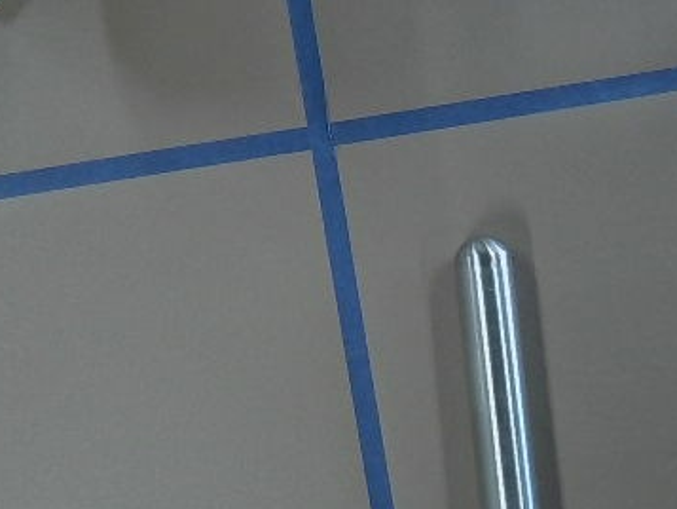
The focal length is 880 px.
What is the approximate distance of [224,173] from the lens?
37.7 cm

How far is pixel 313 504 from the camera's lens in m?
0.376

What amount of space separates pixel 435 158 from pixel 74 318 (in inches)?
6.54

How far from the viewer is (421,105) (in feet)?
1.226

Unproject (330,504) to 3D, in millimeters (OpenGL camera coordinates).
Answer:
(-3, -108, -376)

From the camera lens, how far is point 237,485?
37.7 centimetres

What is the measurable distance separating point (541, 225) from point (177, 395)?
0.562 ft

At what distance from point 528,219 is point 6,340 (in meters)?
0.226

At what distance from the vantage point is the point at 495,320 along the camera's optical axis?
36.1 cm

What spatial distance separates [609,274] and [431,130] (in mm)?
98

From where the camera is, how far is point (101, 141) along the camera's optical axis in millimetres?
379

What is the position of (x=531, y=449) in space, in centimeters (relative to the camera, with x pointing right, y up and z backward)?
(8.2, -8.2, -36.5)

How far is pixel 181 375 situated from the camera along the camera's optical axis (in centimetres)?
37.8

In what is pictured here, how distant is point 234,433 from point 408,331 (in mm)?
87

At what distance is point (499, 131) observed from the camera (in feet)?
1.222

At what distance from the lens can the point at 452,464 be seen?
0.374 m

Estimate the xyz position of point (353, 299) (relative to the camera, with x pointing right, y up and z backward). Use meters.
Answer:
(0.007, -0.019, -0.375)

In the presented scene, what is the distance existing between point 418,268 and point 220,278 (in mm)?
84
